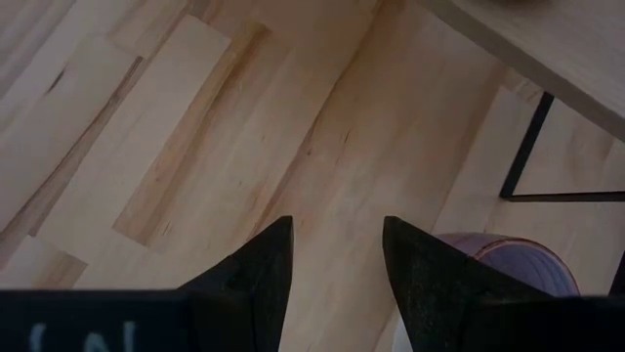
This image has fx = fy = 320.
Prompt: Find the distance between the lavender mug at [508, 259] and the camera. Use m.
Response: It's 0.194 m away.

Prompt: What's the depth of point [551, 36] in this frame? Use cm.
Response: Approximately 14.9 cm.

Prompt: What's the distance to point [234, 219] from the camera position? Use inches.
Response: I'd estimate 9.8 in.

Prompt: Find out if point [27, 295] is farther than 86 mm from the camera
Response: No.

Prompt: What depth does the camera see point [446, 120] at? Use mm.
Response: The camera is 294 mm from point [446, 120].

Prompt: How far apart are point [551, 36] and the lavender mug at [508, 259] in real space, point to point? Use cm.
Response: Approximately 12.6 cm.

